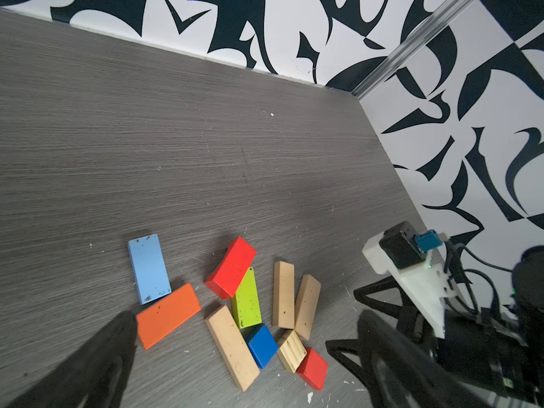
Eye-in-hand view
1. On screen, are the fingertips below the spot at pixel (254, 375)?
no
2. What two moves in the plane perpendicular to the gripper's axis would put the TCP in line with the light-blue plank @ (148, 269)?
96 millimetres left / 81 millimetres down
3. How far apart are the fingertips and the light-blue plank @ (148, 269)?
~171 millimetres
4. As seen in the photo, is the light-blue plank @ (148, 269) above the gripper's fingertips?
yes
